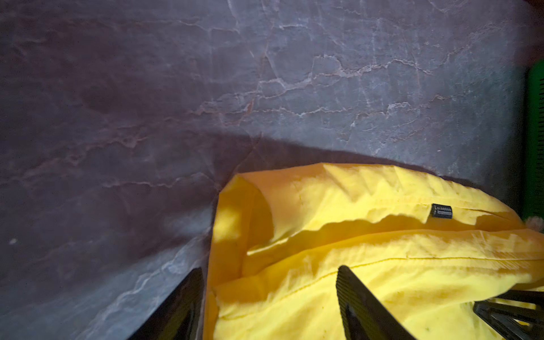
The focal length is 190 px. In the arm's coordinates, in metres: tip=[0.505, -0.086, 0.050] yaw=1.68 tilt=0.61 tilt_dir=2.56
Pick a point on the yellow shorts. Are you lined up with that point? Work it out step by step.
Yellow shorts: pixel (382, 265)
Spot straight below the gripper: (245, 249)
Offset right in the picture ≈ 0.118 m
Offset up in the picture ≈ -0.027 m
Picture right, in the arm's axes = (cos(yaw), sin(yaw)) = (cos(1.68), sin(1.68)) = (-0.109, 0.994)
Picture up, in the arm's axes = (-sin(yaw), cos(yaw)) = (-0.994, -0.109)
Move = offset right × picture right + offset up × picture up = 0.118 × (-0.109, 0.994) + (-0.027) × (-0.994, -0.109) = (0.014, 0.120) m
New position = tip + move = (0.505, -0.086) + (0.014, 0.120) = (0.519, 0.034) m
Length of the move = √(0.014² + 0.120²) = 0.121 m
Lined up (within 0.02 m)? 0.121 ≥ 0.02, so no
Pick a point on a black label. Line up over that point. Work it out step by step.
Black label: pixel (441, 211)
Spot straight below the gripper: (245, 249)
Offset right in the picture ≈ 0.221 m
Offset up in the picture ≈ 0.005 m
Picture right, in the arm's axes = (cos(yaw), sin(yaw)) = (cos(1.68), sin(1.68)) = (-0.109, 0.994)
Picture up, in the arm's axes = (-sin(yaw), cos(yaw)) = (-0.994, -0.109)
Move = offset right × picture right + offset up × picture up = 0.221 × (-0.109, 0.994) + 0.005 × (-0.994, -0.109) = (-0.029, 0.219) m
New position = tip + move = (0.505, -0.086) + (-0.029, 0.219) = (0.476, 0.133) m
Length of the move = √((-0.029)² + 0.219²) = 0.221 m
Lined up before the move (within 0.02 m)? 0.221 ≥ 0.02, so no
